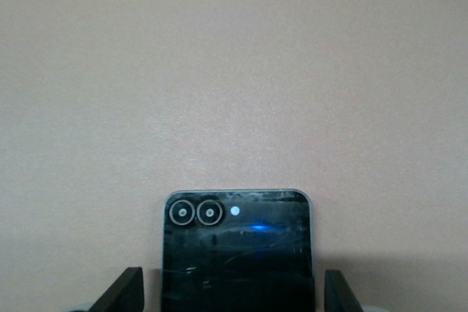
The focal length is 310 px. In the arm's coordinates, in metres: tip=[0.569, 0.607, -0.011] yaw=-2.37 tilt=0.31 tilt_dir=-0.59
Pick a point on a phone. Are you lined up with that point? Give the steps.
Phone: pixel (237, 297)
Where the gripper would land: (236, 277)
Error right in the picture: about 0.003 m
Error up in the picture: about -0.007 m
Picture right, in the arm's axes = (cos(yaw), sin(yaw)) = (cos(-2.37), sin(-2.37)) = (-0.717, -0.697)
Picture up, in the arm's axes = (-sin(yaw), cos(yaw)) = (0.697, -0.717)
Move = error right * picture right + error up * picture up = 0.003 * (-0.717, -0.697) + (-0.007) * (0.697, -0.717) = (-0.007, 0.003) m
New position = tip + move = (0.569, 0.607) + (-0.007, 0.003) = (0.562, 0.610) m
Distance to move = sqrt((-0.007)^2 + 0.003^2) = 0.008 m
Lined up (within 0.02 m)? 0.008 < 0.02, so yes
